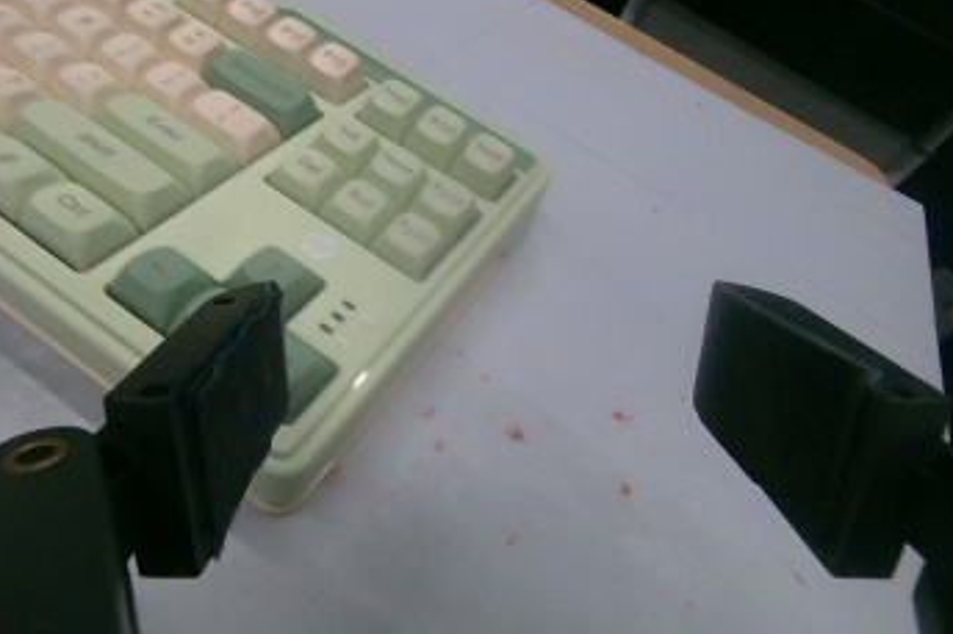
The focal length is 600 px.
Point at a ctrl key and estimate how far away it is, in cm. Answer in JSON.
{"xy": [67, 220], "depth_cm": 14.7}
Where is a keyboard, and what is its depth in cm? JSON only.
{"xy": [142, 145], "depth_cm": 17.2}
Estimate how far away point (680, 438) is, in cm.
20.2
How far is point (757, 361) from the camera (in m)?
0.09
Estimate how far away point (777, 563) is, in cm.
18.2
